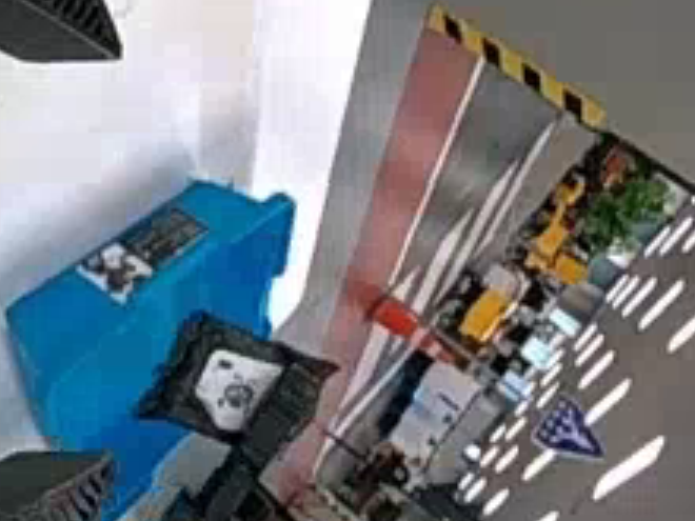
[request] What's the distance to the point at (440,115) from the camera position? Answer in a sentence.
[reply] That's 3.79 m.
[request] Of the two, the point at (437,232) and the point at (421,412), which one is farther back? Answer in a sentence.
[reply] I think the point at (421,412).
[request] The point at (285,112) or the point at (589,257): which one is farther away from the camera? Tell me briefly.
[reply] the point at (589,257)
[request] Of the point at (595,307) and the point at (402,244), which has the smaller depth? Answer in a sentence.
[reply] The closer one is the point at (402,244).
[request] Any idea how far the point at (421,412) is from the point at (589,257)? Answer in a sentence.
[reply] I get 3.85 m.
